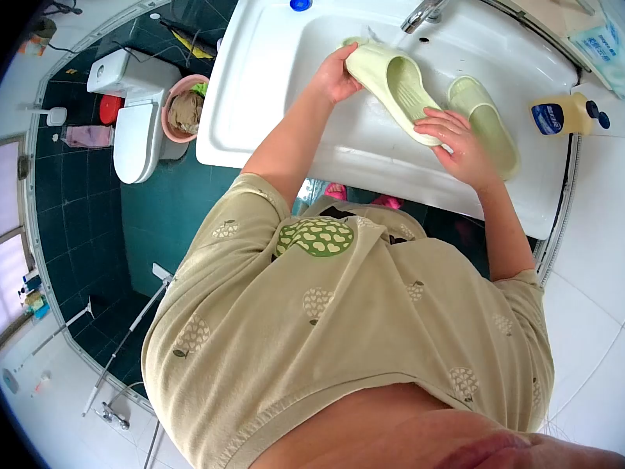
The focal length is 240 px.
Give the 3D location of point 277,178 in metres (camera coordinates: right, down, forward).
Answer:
(-0.047, -0.073, 0.310)

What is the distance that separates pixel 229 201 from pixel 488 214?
0.375 meters

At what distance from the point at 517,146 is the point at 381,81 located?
322mm

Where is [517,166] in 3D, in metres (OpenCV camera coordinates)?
(0.420, -0.144, 0.349)

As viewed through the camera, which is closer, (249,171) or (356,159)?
(249,171)

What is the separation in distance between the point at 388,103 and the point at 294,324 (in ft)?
1.121

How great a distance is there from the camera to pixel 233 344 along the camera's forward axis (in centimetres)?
14.1

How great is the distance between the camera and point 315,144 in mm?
355

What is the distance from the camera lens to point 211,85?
373 millimetres

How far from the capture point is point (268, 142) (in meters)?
0.323

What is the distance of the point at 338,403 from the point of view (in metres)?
0.118

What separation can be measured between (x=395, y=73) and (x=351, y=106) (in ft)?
0.502

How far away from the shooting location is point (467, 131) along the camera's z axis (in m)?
0.283

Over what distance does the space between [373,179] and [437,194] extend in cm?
12.0

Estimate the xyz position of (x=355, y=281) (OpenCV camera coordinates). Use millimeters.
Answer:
(36, 40, 202)

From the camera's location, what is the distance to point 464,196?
0.373 m

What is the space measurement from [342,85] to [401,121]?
125 mm

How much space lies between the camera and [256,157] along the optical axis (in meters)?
0.316

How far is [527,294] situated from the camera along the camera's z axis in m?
0.222
